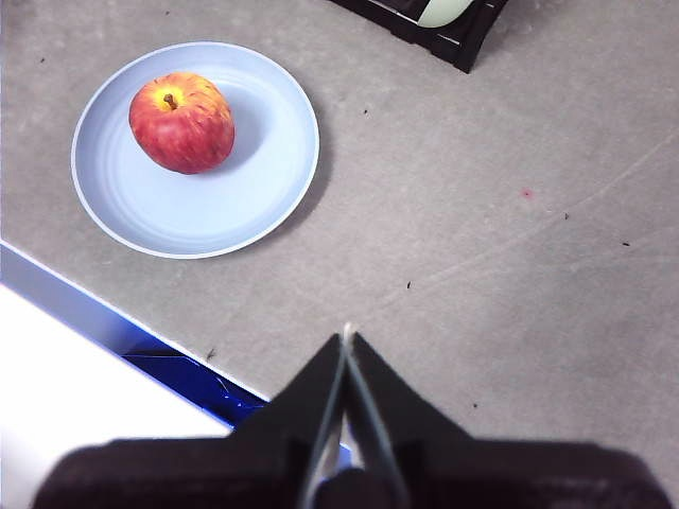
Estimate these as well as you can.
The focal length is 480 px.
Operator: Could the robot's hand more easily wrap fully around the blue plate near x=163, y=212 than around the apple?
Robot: No.
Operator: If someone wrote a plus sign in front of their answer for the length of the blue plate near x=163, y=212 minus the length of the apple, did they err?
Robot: No.
